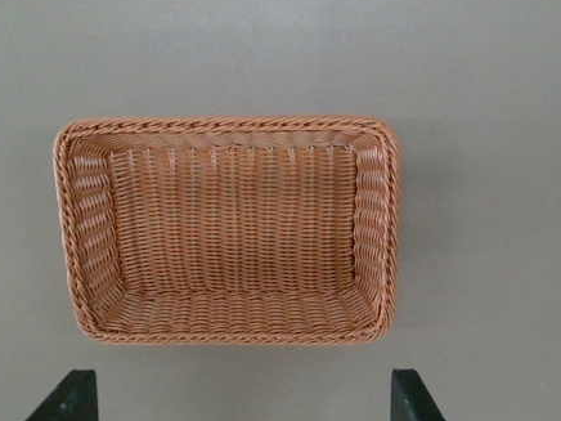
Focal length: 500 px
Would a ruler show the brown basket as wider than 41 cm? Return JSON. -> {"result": false}
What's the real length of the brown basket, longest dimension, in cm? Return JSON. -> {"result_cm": 33.6}
